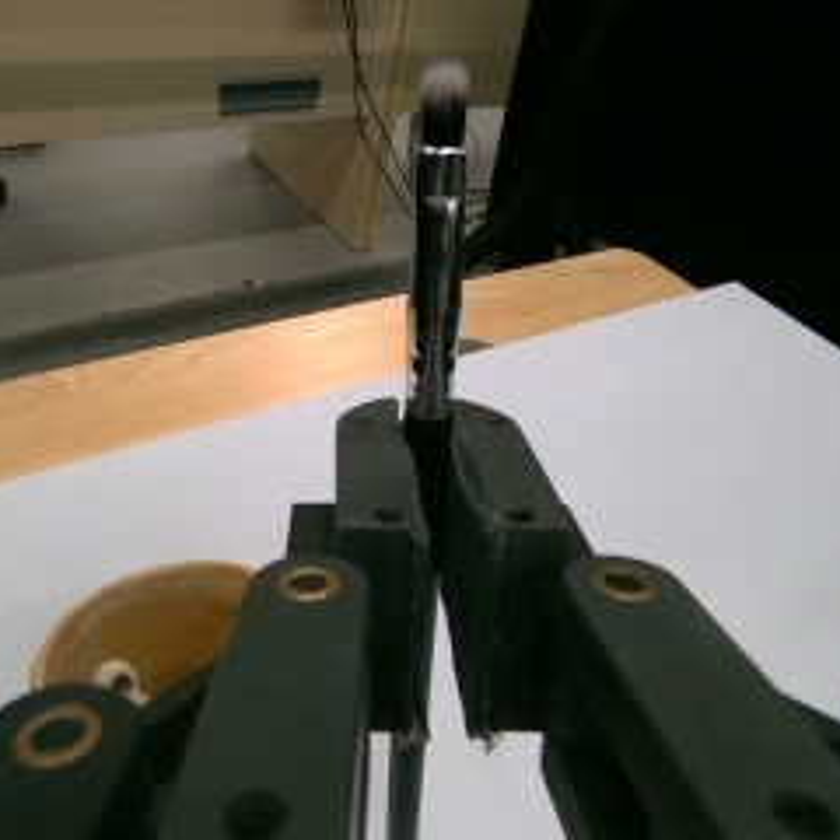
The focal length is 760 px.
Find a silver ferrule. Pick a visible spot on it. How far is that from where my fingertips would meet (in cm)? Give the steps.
Where the fingertips would meet: at (405, 470), depth ≈ 11.4 cm
Silver ferrule: at (435, 306), depth ≈ 9.2 cm
Ahead = object depth - fingertip depth = 9.2 - 11.4 = -2.2 cm
Right of the fingertips ≈ 0.2 cm
Down from the fingertips ≈ -2.1 cm
Straight-line distance = sqrt(ahead^2 + right^2 + down^2) = sqrt((-2.2)^2 + 0.2^2 + (-2.1)^2) = 3.0 cm
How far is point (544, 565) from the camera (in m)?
0.079
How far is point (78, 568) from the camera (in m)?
0.319
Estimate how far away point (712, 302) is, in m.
0.572
